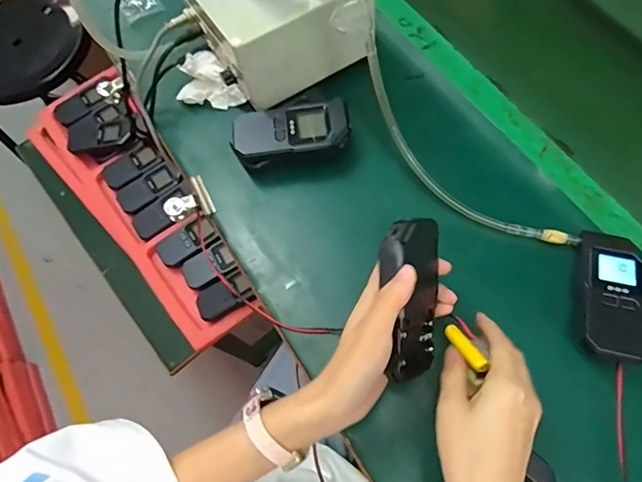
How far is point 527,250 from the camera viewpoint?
407mm

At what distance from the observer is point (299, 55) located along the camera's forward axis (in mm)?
458

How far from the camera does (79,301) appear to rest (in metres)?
1.214

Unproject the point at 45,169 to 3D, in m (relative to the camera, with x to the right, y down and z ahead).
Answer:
(-0.508, -0.134, 0.877)

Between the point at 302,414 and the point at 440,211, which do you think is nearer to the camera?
the point at 302,414

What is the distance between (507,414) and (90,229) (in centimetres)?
77.0

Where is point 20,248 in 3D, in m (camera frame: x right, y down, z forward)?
(-0.807, 0.020, 1.285)

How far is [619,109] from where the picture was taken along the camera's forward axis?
55.3 centimetres

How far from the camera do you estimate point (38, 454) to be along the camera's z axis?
11.92 inches

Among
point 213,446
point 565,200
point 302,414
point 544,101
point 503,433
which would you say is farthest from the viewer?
point 544,101

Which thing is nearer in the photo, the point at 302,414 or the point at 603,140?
the point at 302,414

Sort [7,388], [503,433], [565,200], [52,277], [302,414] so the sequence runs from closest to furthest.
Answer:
[503,433]
[302,414]
[565,200]
[7,388]
[52,277]

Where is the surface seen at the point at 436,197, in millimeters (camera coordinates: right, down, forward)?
(115, -42, 419)

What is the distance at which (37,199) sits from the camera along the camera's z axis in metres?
1.320

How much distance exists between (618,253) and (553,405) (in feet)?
0.483

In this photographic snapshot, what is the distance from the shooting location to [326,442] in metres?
0.564

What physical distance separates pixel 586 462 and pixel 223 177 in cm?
42.7

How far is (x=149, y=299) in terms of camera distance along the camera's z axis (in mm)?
736

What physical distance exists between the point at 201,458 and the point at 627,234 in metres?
0.424

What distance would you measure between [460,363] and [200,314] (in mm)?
466

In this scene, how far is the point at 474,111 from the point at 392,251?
0.252 m

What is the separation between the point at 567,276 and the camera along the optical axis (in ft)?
1.287

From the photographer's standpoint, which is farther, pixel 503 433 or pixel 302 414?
pixel 302 414
